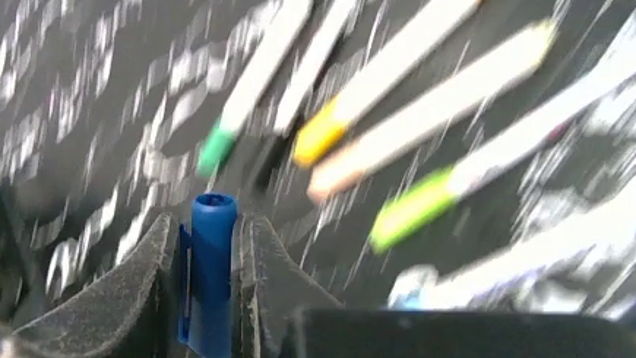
The actual length of the pen at (508,65) is close to 13.2 cm.
A gripper closing on the pen at (508,65) needs an opening of about 1.7 cm.
The photo places the white marker at (287,25) at a depth of 32.7 cm.
